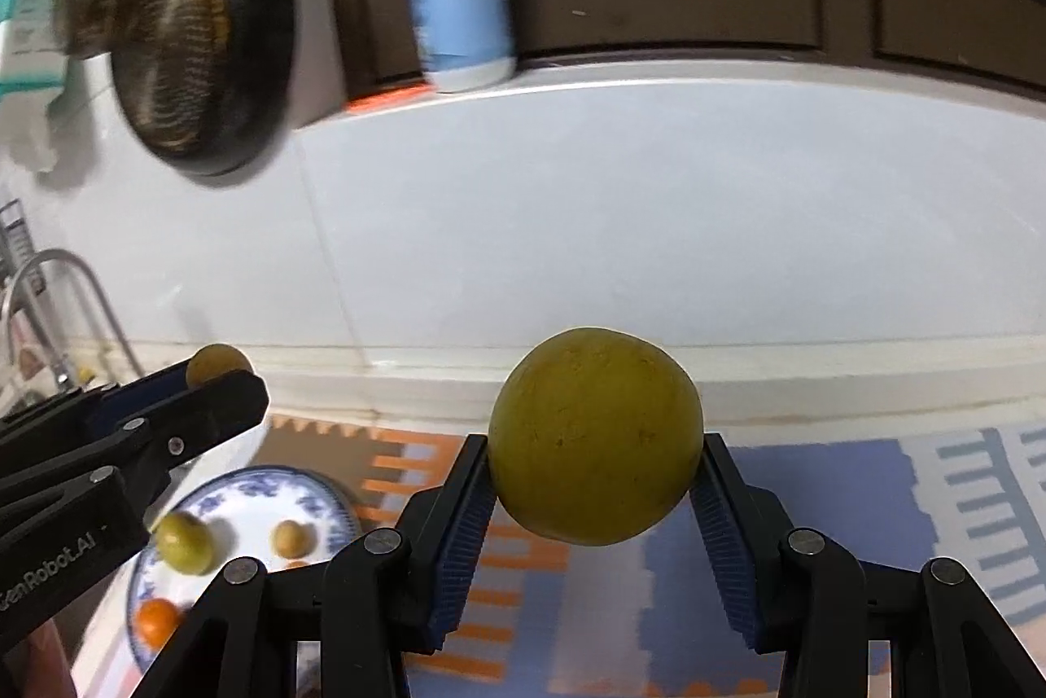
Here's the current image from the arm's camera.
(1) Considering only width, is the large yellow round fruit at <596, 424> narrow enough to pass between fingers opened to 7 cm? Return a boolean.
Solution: True
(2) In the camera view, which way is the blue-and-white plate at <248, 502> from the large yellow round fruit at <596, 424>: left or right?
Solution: left
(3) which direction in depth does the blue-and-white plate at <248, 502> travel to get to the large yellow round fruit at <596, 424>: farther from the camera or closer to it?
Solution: closer
